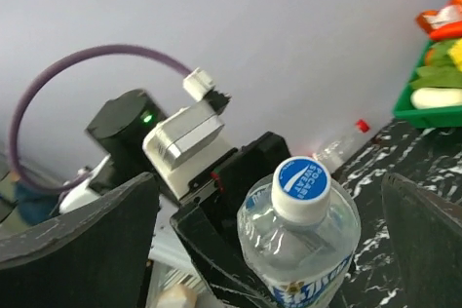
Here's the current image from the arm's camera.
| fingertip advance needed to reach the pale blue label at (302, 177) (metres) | 0.026 |
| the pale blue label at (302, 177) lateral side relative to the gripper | right |
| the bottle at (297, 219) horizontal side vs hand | right |
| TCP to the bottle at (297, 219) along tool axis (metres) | 0.011 |
